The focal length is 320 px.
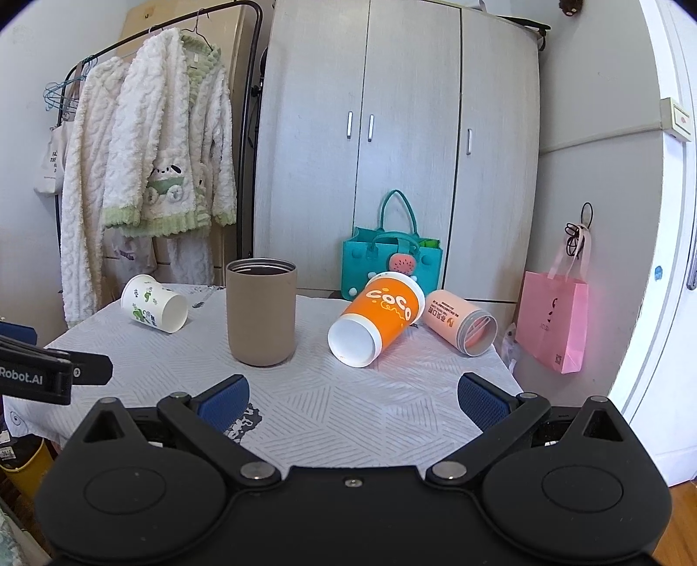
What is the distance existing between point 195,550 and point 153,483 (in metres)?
0.018

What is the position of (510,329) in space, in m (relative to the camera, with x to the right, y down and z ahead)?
(0.627, 0.099, 1.162)

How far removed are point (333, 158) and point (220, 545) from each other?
1.110 m

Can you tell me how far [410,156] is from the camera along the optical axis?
3.322 ft

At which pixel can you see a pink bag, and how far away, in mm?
(553, 322), 820 mm

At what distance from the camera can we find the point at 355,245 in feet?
3.015

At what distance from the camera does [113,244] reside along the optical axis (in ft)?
3.664

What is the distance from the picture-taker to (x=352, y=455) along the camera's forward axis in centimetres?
22.6

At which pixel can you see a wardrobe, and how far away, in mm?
(392, 153), 1008 mm

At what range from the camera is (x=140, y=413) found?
2.96 inches

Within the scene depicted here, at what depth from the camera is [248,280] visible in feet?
0.961

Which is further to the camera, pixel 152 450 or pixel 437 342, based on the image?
pixel 437 342

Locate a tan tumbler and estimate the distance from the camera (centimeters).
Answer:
(262, 311), 30.5 centimeters

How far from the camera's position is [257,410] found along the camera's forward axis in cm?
26.3

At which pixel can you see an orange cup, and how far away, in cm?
[378,318], 34.6 cm

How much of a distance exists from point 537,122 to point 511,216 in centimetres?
41.0

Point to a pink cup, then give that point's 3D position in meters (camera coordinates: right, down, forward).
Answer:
(461,321), at (0.136, 0.021, 0.385)

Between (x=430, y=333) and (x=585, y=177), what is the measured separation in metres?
0.817

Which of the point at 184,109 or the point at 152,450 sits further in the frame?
the point at 184,109

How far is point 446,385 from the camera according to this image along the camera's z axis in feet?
1.079

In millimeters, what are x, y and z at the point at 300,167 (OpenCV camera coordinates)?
(-169, -461, 1019)

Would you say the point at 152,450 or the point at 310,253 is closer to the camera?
the point at 152,450
